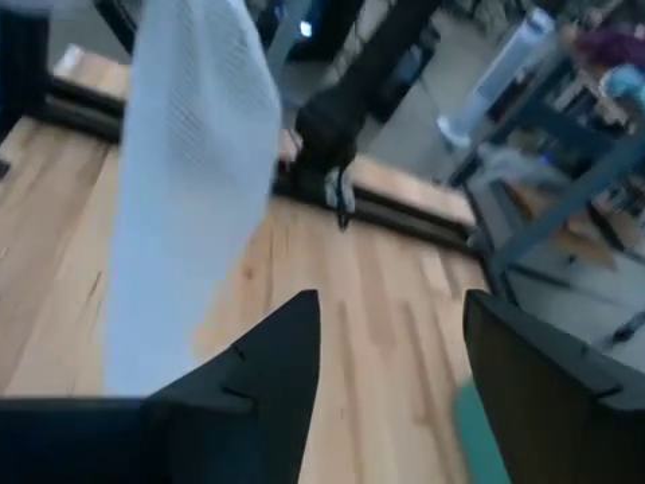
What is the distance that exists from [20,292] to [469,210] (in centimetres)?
76.5

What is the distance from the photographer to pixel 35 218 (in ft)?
1.503

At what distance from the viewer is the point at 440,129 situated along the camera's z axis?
288.1 centimetres

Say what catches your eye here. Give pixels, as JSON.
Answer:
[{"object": "strip", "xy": [190, 202]}]

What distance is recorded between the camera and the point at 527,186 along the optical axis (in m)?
1.807

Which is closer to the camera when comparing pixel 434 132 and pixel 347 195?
pixel 347 195

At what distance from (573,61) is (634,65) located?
0.258 m

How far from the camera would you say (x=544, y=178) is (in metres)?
1.845

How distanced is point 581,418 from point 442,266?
2.261 feet

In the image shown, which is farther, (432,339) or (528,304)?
(528,304)

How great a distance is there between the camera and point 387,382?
0.525 meters

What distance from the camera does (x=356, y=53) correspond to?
0.538 m

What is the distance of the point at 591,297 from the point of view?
246.5 centimetres

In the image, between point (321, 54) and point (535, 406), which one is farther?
point (321, 54)

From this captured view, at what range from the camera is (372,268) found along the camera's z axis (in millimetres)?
644

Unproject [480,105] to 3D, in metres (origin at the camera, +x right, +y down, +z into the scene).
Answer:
(1.029, -0.887, 2.752)

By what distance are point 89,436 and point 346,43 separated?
3.158 m

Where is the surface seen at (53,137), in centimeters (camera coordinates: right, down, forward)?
(-31.6, -12.3, 53.2)
